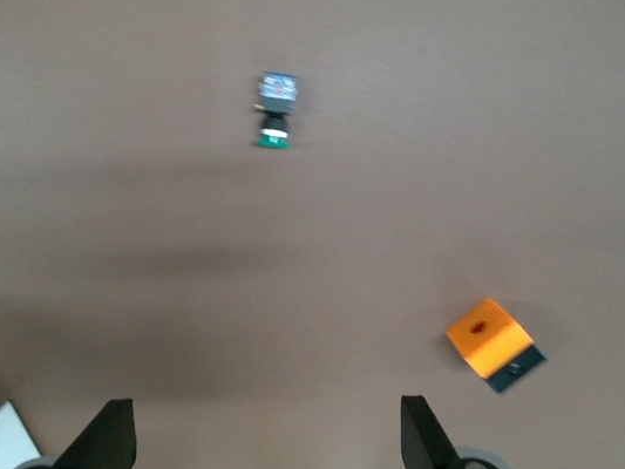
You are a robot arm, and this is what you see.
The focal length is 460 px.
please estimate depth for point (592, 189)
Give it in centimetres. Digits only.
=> 55.7
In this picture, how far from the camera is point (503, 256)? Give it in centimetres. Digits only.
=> 57.4
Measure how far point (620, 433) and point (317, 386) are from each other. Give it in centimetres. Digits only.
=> 44.1
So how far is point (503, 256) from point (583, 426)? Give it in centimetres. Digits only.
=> 29.2
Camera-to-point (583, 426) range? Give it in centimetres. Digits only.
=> 64.5
